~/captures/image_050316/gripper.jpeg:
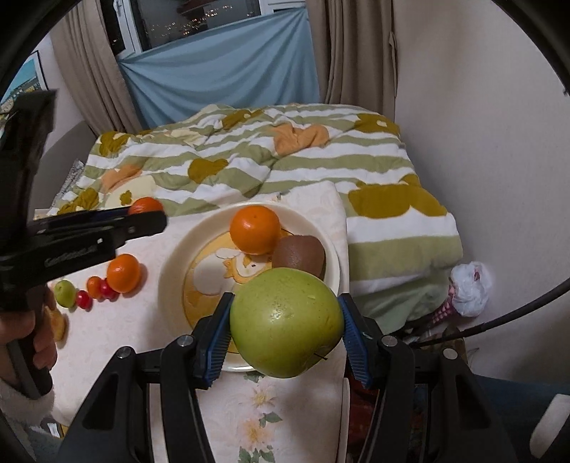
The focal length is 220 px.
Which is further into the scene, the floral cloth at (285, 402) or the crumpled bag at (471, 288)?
crumpled bag

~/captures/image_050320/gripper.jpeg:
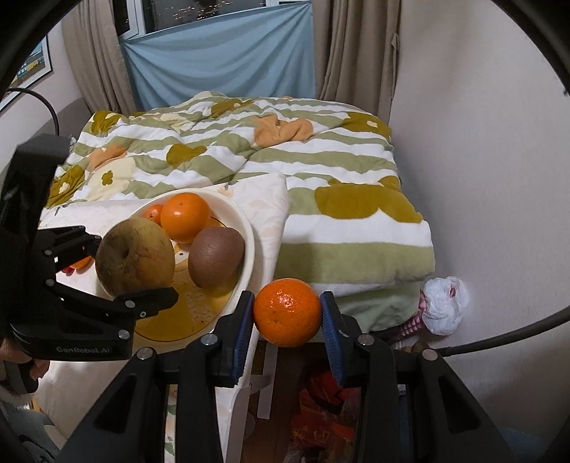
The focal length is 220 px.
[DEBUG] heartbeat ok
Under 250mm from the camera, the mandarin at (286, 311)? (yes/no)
Yes

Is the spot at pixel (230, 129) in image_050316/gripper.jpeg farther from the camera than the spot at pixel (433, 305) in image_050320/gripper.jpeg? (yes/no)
Yes

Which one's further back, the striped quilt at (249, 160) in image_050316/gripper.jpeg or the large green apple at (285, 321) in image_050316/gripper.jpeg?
striped quilt

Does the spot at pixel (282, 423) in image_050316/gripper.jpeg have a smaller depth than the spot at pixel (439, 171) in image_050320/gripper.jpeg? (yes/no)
Yes

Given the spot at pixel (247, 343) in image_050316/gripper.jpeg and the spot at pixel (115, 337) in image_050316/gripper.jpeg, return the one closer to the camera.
spot at pixel (247, 343) in image_050316/gripper.jpeg

